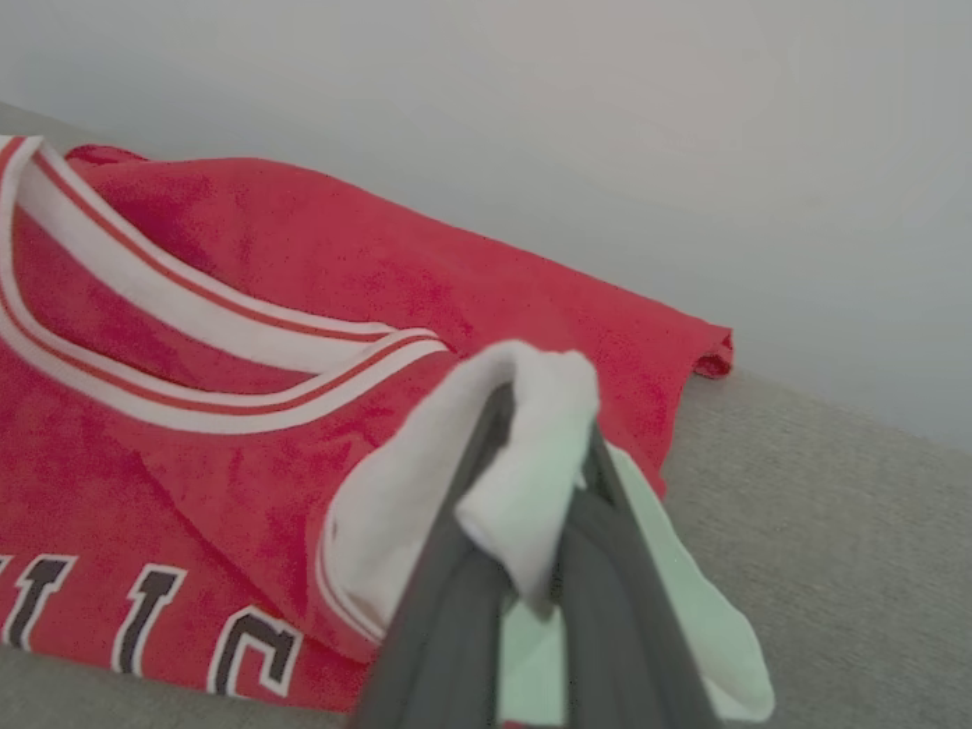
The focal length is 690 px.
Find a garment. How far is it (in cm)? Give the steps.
Pixel: (50, 434)
Endpoints: (78, 660), (187, 162)
Size in the image = √((187 - 78)² + (660 - 162)²) = 510 px
Actual size ≈ 20.4 cm
Distance from the camera = focal length × actual size / size in the image = 690 × 20.4 / 510 = 27.6 cm
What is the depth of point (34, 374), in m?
0.268
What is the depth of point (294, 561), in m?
0.231
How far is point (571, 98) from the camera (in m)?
0.355
